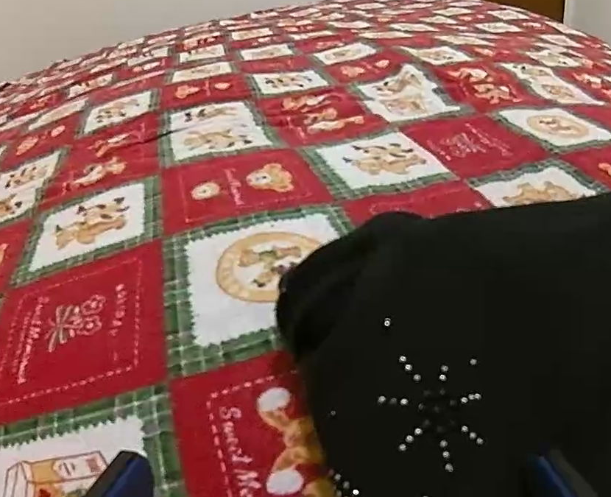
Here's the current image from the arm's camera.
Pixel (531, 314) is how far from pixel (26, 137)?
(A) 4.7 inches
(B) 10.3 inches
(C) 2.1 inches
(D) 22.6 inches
(D)
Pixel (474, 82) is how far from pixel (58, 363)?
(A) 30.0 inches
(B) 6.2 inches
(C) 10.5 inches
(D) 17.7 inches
(D)
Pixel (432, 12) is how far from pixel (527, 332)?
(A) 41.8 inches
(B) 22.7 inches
(A)
